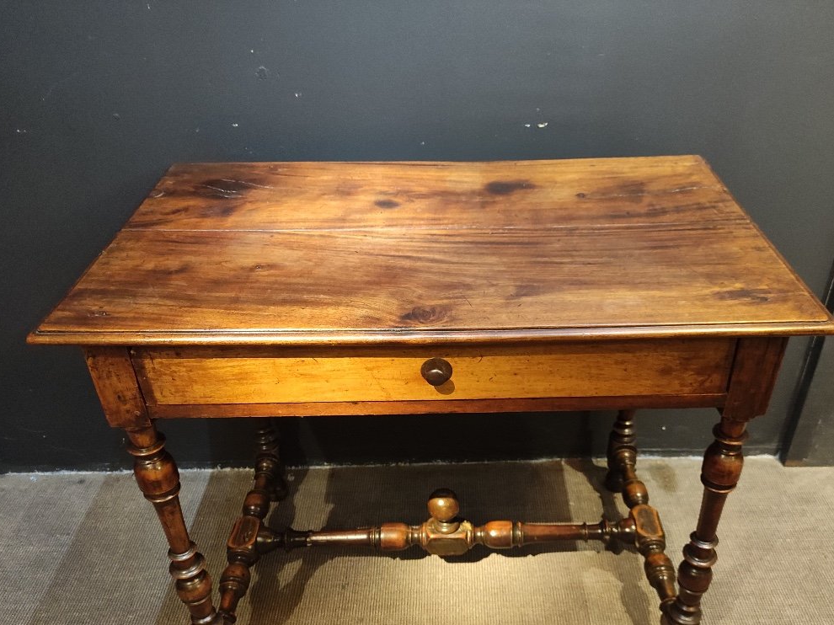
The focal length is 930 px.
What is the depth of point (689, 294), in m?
1.143
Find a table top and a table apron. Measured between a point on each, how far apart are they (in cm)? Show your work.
Table top: at (435, 259), depth ≈ 121.4 cm
Table apron: at (414, 394), depth ≈ 116.7 cm
Offset in the image plane ≈ 17.8 cm
Depth offset = 121.4 - 116.7 = 4.7 cm
Distance = √(offset in the image plane² + depth offset²) = √(17.8² + 4.7²) = 18.4 cm
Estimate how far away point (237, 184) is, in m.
1.408
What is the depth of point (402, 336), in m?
1.082
